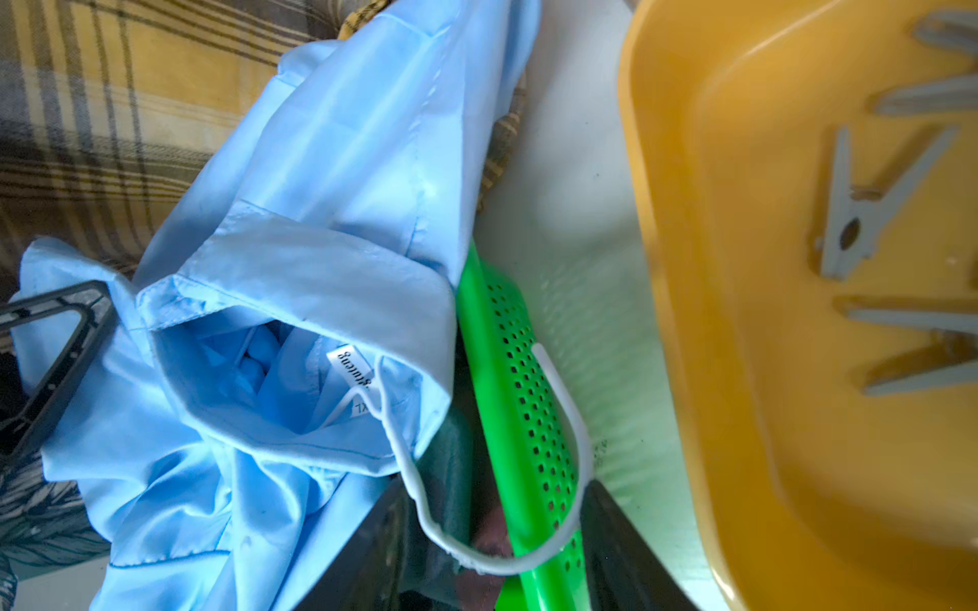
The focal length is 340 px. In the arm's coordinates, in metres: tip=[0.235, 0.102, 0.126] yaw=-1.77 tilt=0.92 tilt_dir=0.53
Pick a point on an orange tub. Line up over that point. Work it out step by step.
Orange tub: pixel (741, 317)
Spot straight below the gripper: (638, 436)
Offset right in the picture ≈ 0.050 m
Offset up in the picture ≈ 0.054 m
Picture right, in the arm's axes = (cos(yaw), sin(yaw)) = (cos(-1.77), sin(-1.77)) = (-0.198, -0.980)
Picture up, in the arm's axes = (-sin(yaw), cos(yaw)) = (0.980, -0.198)
Move = offset right × picture right + offset up × picture up = 0.050 × (-0.198, -0.980) + 0.054 × (0.980, -0.198) = (0.043, -0.060) m
Target = tip + move = (0.235, 0.102) + (0.043, -0.060) = (0.278, 0.042) m
Length of the move = √(0.043² + (-0.060)²) = 0.074 m
Lined up before moving (within 0.02 m)? 0.074 ≥ 0.02, so no
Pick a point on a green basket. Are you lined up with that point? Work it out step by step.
Green basket: pixel (508, 370)
Spot straight below the gripper: (638, 436)
Offset right in the picture ≈ -0.019 m
Offset up in the picture ≈ 0.032 m
Picture right, in the arm's axes = (cos(yaw), sin(yaw)) = (cos(-1.77), sin(-1.77)) = (-0.198, -0.980)
Picture up, in the arm's axes = (-sin(yaw), cos(yaw)) = (0.980, -0.198)
Move = offset right × picture right + offset up × picture up = -0.019 × (-0.198, -0.980) + 0.032 × (0.980, -0.198) = (0.035, 0.012) m
Target = tip + move = (0.235, 0.102) + (0.035, 0.012) = (0.270, 0.114) m
Length of the move = √(0.035² + 0.012²) = 0.037 m
Lined up (within 0.02 m)? 0.037 ≥ 0.02, so no
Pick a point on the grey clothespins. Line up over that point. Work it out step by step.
Grey clothespins: pixel (841, 258)
Spot straight below the gripper: (638, 436)
Offset right in the picture ≈ 0.083 m
Offset up in the picture ≈ 0.072 m
Picture right, in the arm's axes = (cos(yaw), sin(yaw)) = (cos(-1.77), sin(-1.77)) = (-0.198, -0.980)
Picture up, in the arm's axes = (-sin(yaw), cos(yaw)) = (0.980, -0.198)
Move = offset right × picture right + offset up × picture up = 0.083 × (-0.198, -0.980) + 0.072 × (0.980, -0.198) = (0.054, -0.096) m
Target = tip + move = (0.235, 0.102) + (0.054, -0.096) = (0.289, 0.006) m
Length of the move = √(0.054² + (-0.096)²) = 0.110 m
Lined up before moving (within 0.02 m)? 0.110 ≥ 0.02, so no
